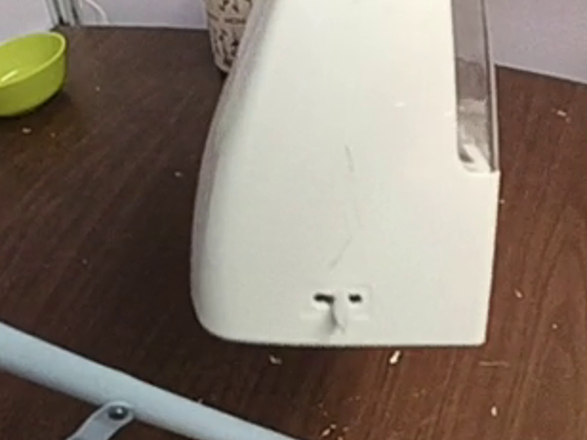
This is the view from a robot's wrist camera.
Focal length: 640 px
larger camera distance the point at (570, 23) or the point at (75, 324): point at (570, 23)
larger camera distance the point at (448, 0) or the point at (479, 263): point at (479, 263)
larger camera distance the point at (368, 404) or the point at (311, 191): point at (368, 404)
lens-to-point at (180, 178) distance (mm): 494
